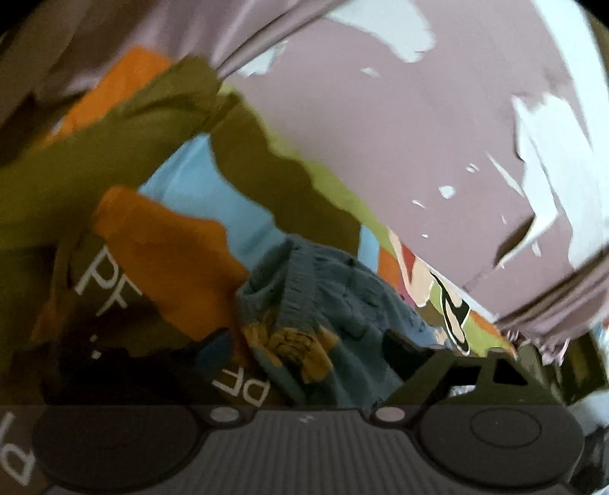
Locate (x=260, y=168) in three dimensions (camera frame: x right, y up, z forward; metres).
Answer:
(-0.037, 0.072, 0.211)

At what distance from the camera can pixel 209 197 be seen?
17.0 cm

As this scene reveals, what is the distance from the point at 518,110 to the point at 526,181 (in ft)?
0.458

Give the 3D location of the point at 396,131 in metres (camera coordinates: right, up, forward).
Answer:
(0.107, 0.159, 0.311)

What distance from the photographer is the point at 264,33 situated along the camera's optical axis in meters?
0.201

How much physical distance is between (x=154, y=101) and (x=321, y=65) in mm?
181

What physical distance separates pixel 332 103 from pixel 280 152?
111 millimetres

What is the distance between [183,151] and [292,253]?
0.100 metres

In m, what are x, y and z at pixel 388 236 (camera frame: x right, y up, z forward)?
(0.098, 0.032, 0.344)

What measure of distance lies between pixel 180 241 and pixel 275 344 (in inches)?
2.96

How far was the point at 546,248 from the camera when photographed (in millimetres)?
492

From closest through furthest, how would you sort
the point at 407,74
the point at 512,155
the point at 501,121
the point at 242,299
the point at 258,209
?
the point at 242,299, the point at 258,209, the point at 407,74, the point at 501,121, the point at 512,155

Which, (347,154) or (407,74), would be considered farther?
(347,154)

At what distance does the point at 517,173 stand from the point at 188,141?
17.94 inches

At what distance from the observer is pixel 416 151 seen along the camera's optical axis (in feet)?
1.089

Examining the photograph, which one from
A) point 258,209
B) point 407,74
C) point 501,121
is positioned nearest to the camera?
point 258,209

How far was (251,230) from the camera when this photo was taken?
0.197 metres

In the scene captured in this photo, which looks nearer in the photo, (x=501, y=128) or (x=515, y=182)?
(x=501, y=128)

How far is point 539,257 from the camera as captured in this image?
516mm

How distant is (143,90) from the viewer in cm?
14.4

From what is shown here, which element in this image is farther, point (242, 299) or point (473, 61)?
point (473, 61)

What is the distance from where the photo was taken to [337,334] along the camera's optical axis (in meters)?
0.169

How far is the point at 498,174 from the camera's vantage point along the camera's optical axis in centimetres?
35.4
